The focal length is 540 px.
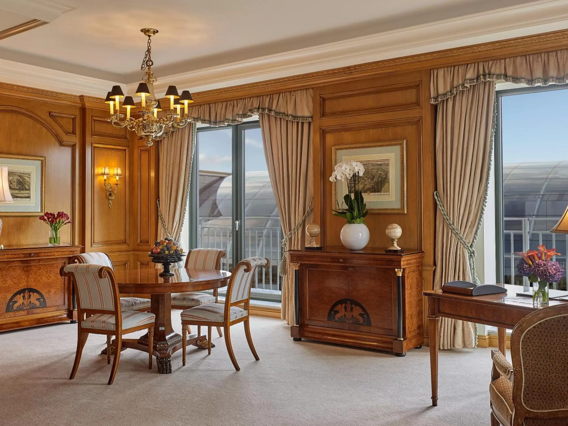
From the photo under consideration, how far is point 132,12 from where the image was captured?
4552 mm

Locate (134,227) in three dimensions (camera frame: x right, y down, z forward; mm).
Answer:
(-2064, 205, 7468)

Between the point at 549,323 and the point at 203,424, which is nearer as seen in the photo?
the point at 549,323

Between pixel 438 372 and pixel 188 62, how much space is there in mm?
4184

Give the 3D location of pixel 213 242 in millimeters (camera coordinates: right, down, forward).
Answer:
(-951, 393, 7273)

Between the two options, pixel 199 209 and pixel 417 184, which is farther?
pixel 199 209

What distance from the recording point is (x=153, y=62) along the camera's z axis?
5720 millimetres

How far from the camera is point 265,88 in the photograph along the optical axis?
20.3 ft

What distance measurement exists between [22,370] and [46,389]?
2.09 ft

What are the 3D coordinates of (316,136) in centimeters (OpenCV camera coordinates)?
(35, -83, 585)

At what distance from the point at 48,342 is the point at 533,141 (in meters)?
5.05

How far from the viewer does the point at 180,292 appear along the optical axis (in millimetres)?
4400

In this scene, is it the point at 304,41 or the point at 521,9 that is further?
the point at 304,41

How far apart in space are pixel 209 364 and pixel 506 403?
8.78 feet

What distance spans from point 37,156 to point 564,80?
562 centimetres

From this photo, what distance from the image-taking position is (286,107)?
607cm

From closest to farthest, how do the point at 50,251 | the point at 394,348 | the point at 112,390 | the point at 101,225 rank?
the point at 112,390 → the point at 394,348 → the point at 50,251 → the point at 101,225

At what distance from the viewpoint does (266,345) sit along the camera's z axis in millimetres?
5182

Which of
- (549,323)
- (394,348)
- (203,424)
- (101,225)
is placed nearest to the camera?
(549,323)

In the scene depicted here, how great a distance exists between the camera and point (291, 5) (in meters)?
4.43

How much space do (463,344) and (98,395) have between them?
3208 millimetres

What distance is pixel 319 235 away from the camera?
19.1ft

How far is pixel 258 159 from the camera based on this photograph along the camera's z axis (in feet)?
22.5
